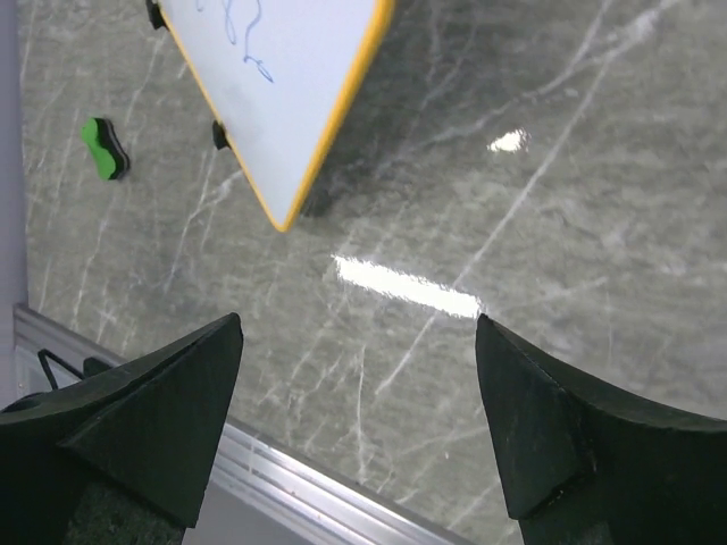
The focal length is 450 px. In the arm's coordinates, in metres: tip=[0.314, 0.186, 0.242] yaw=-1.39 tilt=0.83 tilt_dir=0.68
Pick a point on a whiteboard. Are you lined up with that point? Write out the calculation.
Whiteboard: pixel (278, 67)
Spot straight below the gripper: (506, 250)
Offset right in the picture ≈ -0.116 m
Offset up in the picture ≈ 0.121 m
Picture right, in the arm's axes = (cos(yaw), sin(yaw)) = (cos(-1.39), sin(-1.39)) = (0.180, -0.984)
Picture up, in the arm's axes = (-sin(yaw), cos(yaw)) = (0.984, 0.180)
Move = offset right × picture right + offset up × picture up = -0.116 × (0.180, -0.984) + 0.121 × (0.984, 0.180) = (0.098, 0.136) m
New position = tip + move = (0.314, 0.186) + (0.098, 0.136) = (0.412, 0.322) m
Distance to move = √(0.098² + 0.136²) = 0.168 m
Lined up (within 0.02 m)? 0.168 ≥ 0.02, so no
